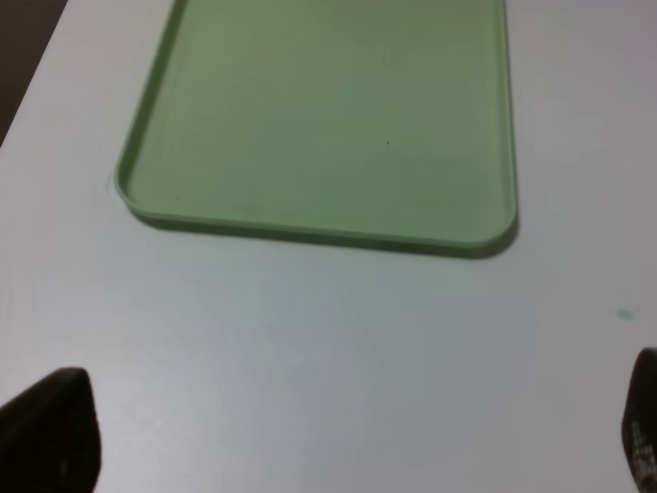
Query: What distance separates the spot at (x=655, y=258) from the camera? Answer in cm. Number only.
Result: 42.1
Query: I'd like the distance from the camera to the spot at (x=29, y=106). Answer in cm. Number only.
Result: 48.4
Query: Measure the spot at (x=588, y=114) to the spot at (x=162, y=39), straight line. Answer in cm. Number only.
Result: 32.8
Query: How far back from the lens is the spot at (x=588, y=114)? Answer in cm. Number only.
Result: 48.6
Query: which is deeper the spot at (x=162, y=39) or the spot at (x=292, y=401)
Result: spot at (x=162, y=39)
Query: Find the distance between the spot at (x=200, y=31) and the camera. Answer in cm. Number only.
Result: 52.5
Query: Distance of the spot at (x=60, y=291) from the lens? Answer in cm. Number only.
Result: 40.5
